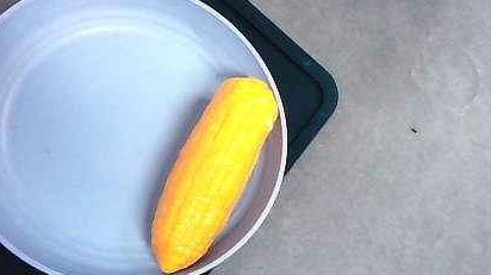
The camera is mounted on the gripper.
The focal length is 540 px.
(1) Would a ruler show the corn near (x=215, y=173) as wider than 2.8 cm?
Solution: Yep.
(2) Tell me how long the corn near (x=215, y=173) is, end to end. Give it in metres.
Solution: 0.140 m.
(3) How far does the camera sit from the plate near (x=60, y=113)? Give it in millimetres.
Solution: 361 mm.
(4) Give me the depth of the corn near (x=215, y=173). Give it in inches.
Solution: 13.4 in.
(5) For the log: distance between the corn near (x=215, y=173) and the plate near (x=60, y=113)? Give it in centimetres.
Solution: 11.6 cm.
